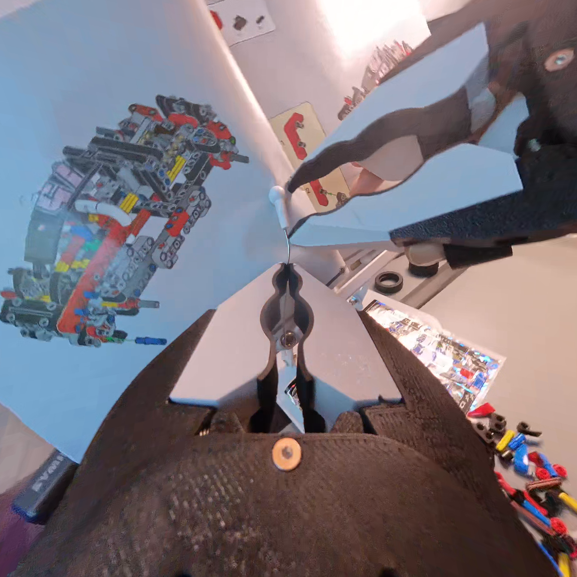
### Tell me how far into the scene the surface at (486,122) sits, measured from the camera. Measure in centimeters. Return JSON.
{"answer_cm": 10.6}

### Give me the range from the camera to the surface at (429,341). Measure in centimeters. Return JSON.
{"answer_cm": 30.4}

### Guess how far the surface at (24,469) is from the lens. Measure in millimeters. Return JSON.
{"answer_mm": 332}

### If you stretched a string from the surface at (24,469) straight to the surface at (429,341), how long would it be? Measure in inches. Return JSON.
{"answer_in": 22.5}

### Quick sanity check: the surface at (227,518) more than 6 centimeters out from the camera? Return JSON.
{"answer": false}

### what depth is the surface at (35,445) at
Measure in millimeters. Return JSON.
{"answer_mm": 357}

